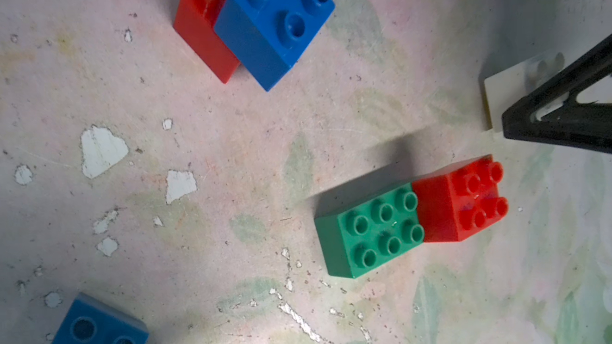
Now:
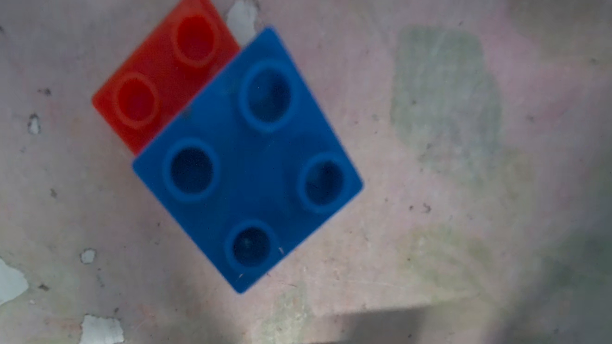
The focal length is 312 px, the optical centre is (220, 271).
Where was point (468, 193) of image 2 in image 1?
[377, 67]
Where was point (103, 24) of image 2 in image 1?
out of view
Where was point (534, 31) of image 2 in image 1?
out of view
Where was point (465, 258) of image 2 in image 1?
[388, 108]
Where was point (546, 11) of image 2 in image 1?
out of view
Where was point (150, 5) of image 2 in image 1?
out of view
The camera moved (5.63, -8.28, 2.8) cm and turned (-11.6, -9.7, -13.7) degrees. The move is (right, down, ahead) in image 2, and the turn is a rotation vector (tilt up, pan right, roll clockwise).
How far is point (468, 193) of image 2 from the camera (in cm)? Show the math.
Same point in image 1: (377, 67)
Lens distortion: small, but non-square pixels can throw off triangulation
Depth: about 9.8 cm
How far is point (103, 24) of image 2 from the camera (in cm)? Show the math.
Same point in image 1: out of view, so can't triangulate
Depth: about 7.6 cm
